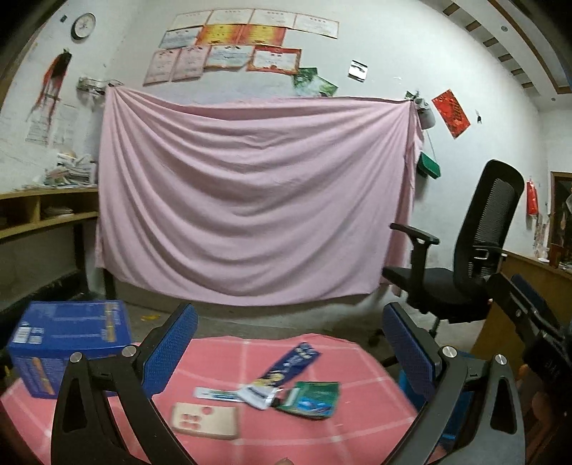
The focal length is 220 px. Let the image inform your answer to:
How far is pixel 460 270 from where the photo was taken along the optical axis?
1.690ft

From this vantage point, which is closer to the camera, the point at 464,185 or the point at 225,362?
the point at 225,362

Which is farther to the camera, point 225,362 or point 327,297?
point 327,297

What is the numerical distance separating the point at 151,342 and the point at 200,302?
3.728 ft

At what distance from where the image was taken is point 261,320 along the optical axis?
3.766 ft

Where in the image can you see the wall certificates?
(228, 47)

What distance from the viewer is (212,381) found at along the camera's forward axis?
23.4 cm

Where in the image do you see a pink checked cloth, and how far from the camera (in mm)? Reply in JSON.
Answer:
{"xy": [321, 361], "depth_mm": 309}

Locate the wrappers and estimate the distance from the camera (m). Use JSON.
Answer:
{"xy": [286, 378], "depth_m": 0.253}

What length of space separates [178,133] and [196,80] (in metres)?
0.353

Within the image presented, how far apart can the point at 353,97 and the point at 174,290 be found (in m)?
1.363

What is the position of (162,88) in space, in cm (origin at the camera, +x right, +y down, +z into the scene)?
(-68.7, -84.5, 84.4)

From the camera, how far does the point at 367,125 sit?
38.26 inches

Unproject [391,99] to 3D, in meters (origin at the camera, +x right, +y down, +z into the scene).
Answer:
(0.610, -0.828, 0.976)

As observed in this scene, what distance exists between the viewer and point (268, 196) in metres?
0.985

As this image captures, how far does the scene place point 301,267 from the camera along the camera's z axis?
1066mm

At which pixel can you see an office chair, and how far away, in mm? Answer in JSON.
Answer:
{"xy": [475, 250], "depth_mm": 507}

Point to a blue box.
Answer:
[67, 339]

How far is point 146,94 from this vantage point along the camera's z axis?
79.5 centimetres

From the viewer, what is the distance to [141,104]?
0.785 meters

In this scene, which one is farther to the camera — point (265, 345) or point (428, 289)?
point (428, 289)

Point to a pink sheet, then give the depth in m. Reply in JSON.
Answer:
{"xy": [250, 196], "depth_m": 0.972}

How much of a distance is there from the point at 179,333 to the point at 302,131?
40.47 inches
